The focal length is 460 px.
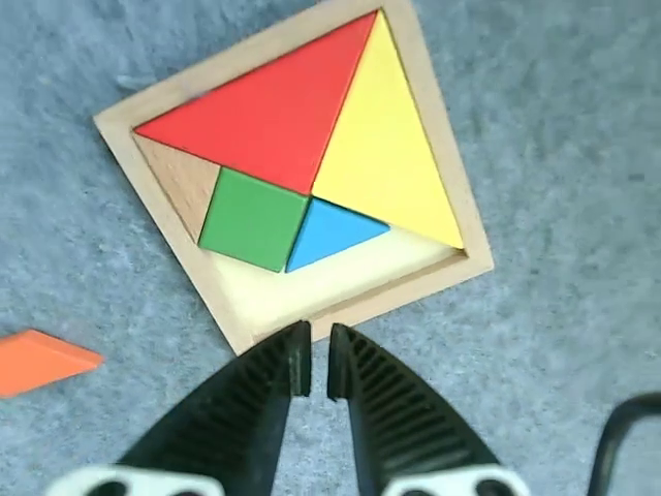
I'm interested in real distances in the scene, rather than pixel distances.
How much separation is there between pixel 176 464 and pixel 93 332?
15.3cm

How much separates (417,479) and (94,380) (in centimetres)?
19.1

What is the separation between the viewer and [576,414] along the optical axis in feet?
0.748

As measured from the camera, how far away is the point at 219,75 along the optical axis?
157 millimetres

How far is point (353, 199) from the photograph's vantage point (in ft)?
0.571

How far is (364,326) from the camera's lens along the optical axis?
0.207 meters

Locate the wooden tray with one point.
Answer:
(433, 135)

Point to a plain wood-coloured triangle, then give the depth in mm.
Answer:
[181, 181], 171 mm

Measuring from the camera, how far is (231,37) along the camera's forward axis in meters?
0.160

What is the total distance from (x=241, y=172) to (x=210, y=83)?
3.1cm

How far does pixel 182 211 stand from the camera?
0.176 meters

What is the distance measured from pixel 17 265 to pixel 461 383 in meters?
0.201

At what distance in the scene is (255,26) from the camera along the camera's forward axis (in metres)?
0.159

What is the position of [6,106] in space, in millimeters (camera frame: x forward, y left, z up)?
(168, 123, 51)

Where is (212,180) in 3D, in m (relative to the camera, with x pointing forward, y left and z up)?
(0.171, 0.049, 0.025)

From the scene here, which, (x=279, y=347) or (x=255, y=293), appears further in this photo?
(x=255, y=293)

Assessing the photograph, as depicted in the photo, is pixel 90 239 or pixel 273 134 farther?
pixel 90 239

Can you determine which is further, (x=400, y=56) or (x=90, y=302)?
(x=90, y=302)

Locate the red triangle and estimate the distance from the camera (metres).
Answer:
(270, 115), 0.161 metres

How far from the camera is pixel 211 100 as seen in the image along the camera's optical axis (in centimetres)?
15.9
